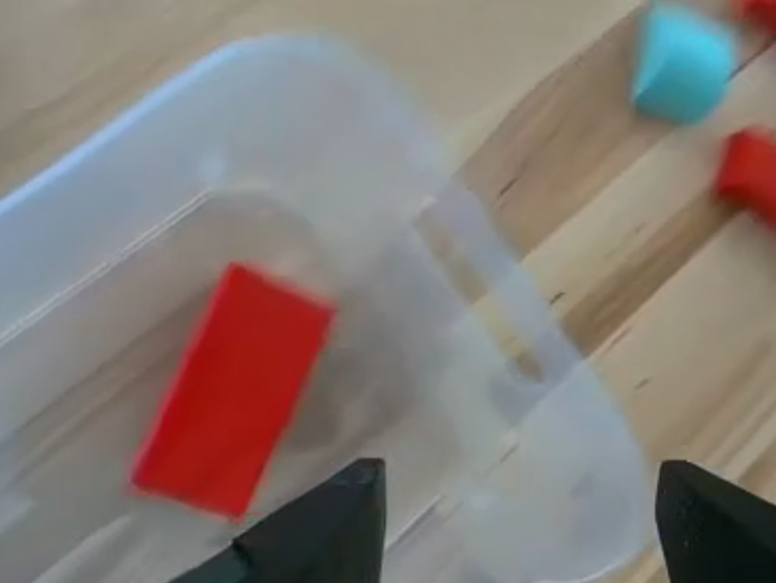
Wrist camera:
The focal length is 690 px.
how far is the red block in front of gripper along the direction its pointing approximately 6.5 cm
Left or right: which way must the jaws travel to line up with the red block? left
